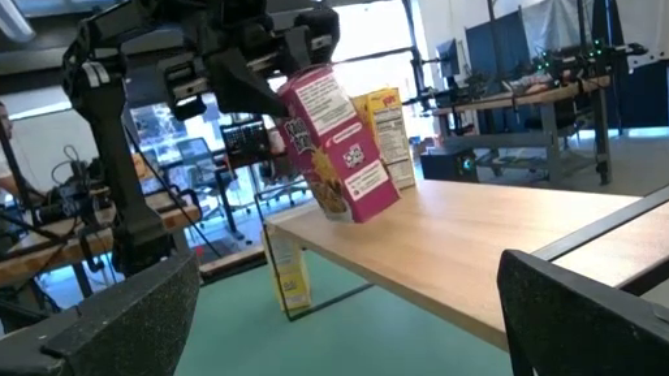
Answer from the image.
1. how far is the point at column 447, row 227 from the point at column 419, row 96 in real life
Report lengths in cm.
452.4
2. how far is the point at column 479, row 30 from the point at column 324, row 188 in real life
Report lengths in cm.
493.6
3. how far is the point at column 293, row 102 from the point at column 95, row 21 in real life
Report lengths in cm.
41.2
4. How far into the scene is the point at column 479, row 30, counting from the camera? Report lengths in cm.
471.3
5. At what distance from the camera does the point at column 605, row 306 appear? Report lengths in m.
0.075
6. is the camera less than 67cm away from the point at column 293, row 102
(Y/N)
Y.
